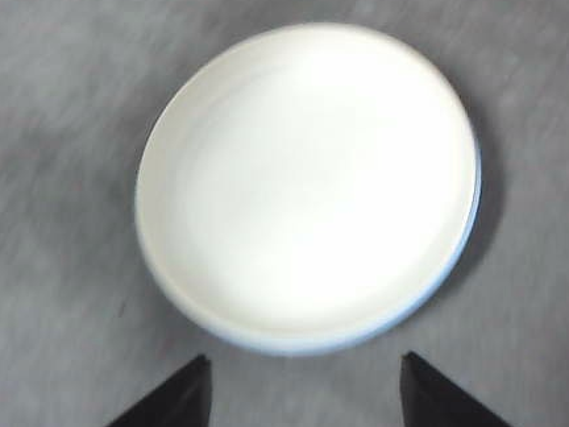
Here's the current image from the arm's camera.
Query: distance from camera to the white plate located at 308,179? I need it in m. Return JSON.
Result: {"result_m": 0.371}
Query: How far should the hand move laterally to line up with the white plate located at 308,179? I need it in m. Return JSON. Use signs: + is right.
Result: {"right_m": 0.003}
